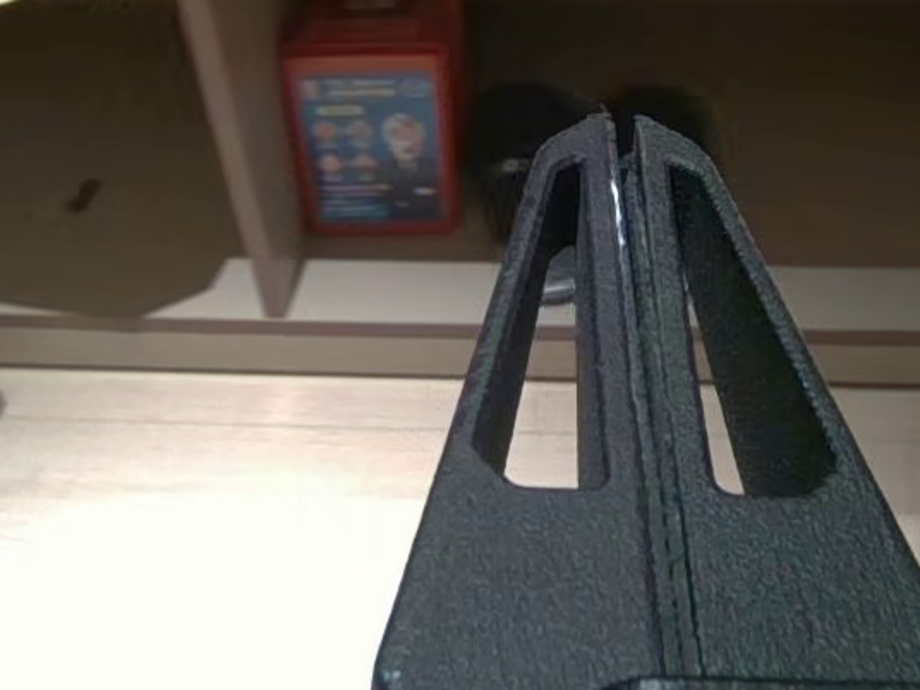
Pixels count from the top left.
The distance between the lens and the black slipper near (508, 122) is 109 centimeters.
